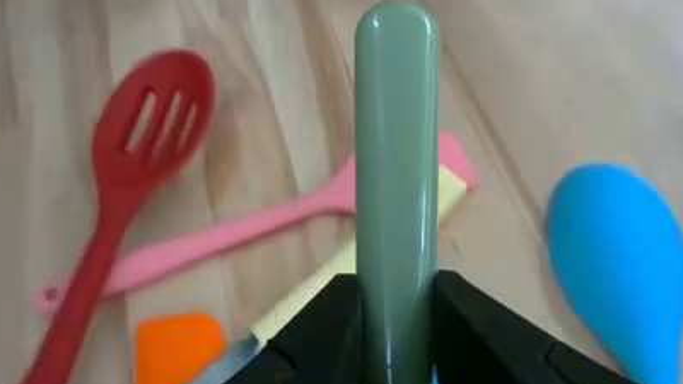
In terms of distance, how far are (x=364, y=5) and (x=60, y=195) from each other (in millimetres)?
199

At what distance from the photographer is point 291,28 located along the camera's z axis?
33.2 centimetres

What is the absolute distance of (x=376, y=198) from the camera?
0.099 m

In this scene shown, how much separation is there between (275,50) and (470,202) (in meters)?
0.146

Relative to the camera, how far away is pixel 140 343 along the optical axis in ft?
0.772

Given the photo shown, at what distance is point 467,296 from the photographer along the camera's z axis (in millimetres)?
93

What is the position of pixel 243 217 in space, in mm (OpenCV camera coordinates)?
(-46, 12, 264)

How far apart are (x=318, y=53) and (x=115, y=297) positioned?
16.8cm

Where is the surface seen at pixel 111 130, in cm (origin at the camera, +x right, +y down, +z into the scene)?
(-11.2, -3.0, 27.5)

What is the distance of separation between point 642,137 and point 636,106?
1.9 centimetres

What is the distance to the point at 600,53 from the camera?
11.60 inches

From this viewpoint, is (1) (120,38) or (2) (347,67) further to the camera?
(1) (120,38)

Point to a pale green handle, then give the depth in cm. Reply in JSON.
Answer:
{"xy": [393, 161], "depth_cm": 9.9}

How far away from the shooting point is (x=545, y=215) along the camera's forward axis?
0.814 feet

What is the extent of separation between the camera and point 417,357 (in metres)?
0.098

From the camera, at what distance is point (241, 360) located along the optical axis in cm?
21.9

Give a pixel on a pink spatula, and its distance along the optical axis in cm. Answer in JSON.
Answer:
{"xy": [234, 234], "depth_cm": 25.8}

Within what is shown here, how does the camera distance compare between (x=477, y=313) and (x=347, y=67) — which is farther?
(x=347, y=67)

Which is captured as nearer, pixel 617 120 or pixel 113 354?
pixel 113 354
